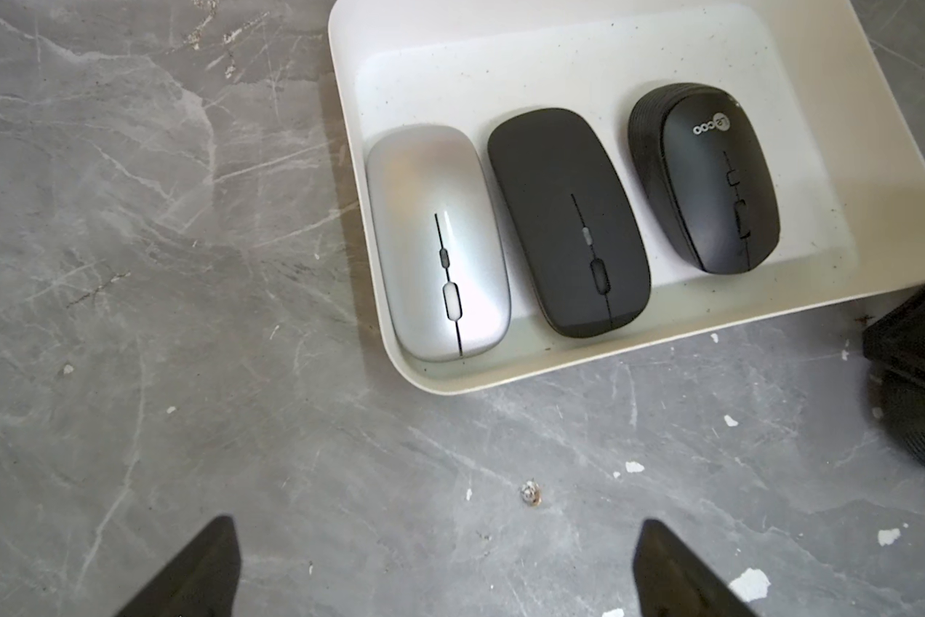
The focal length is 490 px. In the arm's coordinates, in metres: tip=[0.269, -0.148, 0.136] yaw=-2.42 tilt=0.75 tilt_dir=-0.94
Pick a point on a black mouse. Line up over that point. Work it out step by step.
Black mouse: pixel (558, 181)
Spot straight below the gripper: (403, 477)
Offset right in the image ≈ 0.072 m
Offset up in the image ≈ 0.127 m
Image right, in the arm's axes = (cos(yaw), sin(yaw)) = (cos(-2.42), sin(-2.42)) = (-0.751, -0.661)
Image up, in the arm's axes = (-sin(yaw), cos(yaw)) = (0.661, -0.751)
Move = offset right · image right + offset up · image up = 0.072 · (-0.751, -0.661) + 0.127 · (0.661, -0.751) = (0.030, -0.143) m
Goal = tip + move = (0.269, -0.148) + (0.030, -0.143) = (0.299, -0.291) m
Distance to move = √(0.030² + (-0.143)²) = 0.146 m
Lined up before the move (within 0.02 m)? 0.146 ≥ 0.02, so no
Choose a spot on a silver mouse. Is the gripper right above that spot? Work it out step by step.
Silver mouse: pixel (433, 208)
Spot straight below the gripper: (403, 477)
Offset right in the image ≈ 0.011 m
Offset up in the image ≈ 0.111 m
Image right, in the arm's axes = (cos(yaw), sin(yaw)) = (cos(-2.42), sin(-2.42)) = (-0.751, -0.661)
Image up, in the arm's axes = (-sin(yaw), cos(yaw)) = (0.661, -0.751)
Move = offset right · image right + offset up · image up = 0.011 · (-0.751, -0.661) + 0.111 · (0.661, -0.751) = (0.065, -0.091) m
Goal = tip + move = (0.269, -0.148) + (0.065, -0.091) = (0.334, -0.239) m
Distance to move = √(0.065² + (-0.091)²) = 0.112 m
Lined up (within 0.02 m)? 0.112 ≥ 0.02, so no
